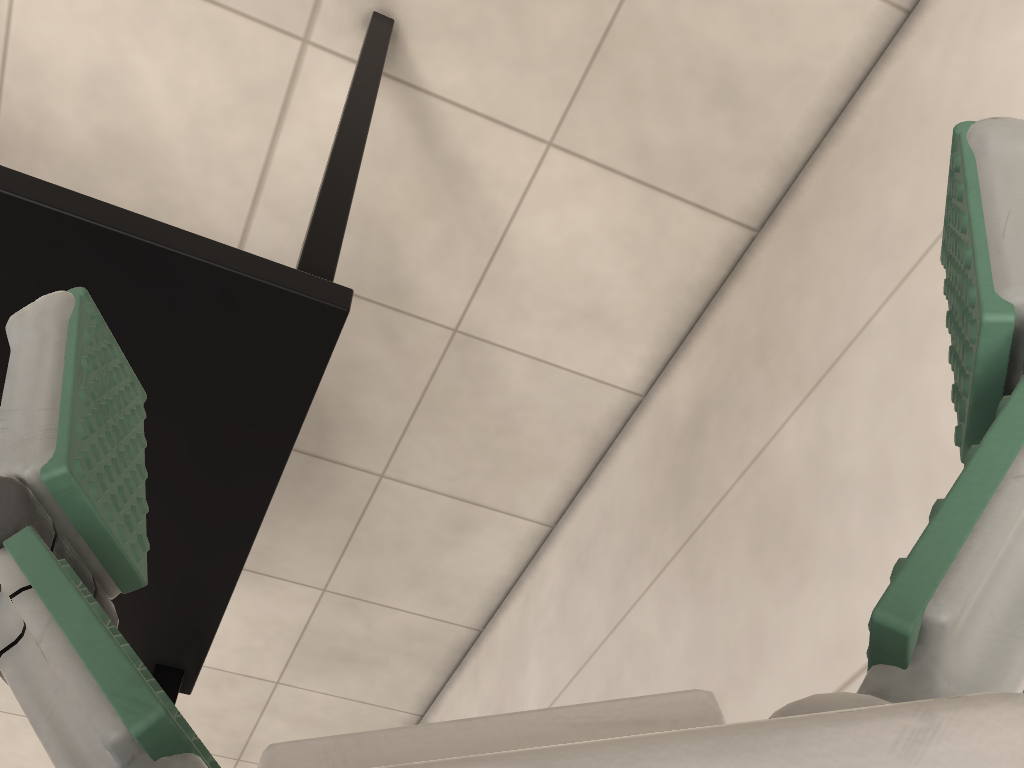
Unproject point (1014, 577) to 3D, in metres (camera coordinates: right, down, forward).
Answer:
(0.046, 0.018, 0.087)

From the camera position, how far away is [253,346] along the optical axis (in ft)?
1.969

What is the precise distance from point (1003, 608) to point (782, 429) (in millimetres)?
969

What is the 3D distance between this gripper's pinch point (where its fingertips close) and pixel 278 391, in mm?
492

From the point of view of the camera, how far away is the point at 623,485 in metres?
1.354

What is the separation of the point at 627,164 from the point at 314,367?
0.654 m

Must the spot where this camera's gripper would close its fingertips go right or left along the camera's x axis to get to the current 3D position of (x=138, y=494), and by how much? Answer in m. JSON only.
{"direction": "left", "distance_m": 0.057}

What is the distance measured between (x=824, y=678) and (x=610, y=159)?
0.636 meters

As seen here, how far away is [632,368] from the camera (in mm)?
1347

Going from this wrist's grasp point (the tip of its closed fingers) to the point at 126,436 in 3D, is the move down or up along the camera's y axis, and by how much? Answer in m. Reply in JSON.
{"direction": "down", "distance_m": 0.027}

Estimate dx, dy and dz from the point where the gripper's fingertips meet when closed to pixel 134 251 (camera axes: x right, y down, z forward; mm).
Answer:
(-222, -59, 398)

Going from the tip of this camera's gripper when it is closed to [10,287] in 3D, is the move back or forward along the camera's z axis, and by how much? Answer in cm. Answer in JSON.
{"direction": "forward", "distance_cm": 41.2}

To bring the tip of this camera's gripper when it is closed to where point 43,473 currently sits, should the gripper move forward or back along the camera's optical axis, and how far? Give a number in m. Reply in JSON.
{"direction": "back", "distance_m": 0.038}

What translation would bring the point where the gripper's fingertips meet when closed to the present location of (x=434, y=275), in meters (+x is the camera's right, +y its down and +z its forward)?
(-0.102, -0.124, 1.086)

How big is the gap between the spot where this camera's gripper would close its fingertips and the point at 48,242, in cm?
48.1

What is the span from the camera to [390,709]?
1.871 metres

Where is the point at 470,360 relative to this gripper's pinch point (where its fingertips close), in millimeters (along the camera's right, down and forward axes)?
(-59, -14, 1175)

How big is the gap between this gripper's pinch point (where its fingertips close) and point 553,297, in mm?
1117

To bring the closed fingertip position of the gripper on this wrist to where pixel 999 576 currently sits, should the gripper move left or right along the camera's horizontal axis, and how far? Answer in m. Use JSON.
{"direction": "right", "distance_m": 0.044}

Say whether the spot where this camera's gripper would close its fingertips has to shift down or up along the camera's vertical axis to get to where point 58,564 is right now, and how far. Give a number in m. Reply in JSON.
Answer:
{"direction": "down", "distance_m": 0.039}
